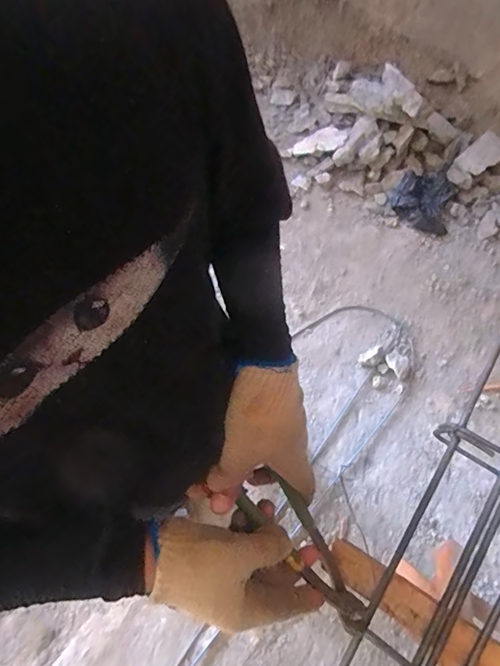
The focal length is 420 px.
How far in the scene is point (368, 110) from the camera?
1.746 meters

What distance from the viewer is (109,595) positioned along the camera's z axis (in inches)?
13.19

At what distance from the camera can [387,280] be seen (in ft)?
5.474

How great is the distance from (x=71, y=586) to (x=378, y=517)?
1.198 meters

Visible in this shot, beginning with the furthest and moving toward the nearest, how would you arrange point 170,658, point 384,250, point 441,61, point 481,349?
1. point 441,61
2. point 384,250
3. point 481,349
4. point 170,658

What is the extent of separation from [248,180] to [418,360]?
133.4 centimetres

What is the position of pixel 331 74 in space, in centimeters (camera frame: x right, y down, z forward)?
(38.9, -123.4, 199.7)

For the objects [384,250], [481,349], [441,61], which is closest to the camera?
[481,349]

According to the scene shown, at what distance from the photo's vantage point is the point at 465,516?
1.346 meters

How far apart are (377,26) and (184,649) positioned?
9.401ft

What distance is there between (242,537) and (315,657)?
1.208 metres

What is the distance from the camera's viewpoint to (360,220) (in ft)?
5.855

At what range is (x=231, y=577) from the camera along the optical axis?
0.333 meters

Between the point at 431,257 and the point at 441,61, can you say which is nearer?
the point at 431,257

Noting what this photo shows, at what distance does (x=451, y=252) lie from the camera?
1743mm

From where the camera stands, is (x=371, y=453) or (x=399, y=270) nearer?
(x=371, y=453)

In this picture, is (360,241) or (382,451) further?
(360,241)

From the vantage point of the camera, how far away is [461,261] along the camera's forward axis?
1730 mm

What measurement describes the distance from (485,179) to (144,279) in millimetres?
1975

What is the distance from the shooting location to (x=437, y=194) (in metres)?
1.740

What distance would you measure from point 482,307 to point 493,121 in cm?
121.6

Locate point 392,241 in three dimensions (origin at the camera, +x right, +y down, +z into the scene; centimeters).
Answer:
(58.6, -37.9, 172.2)

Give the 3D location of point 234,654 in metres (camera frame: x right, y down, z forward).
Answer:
(-0.046, 0.963, 1.243)
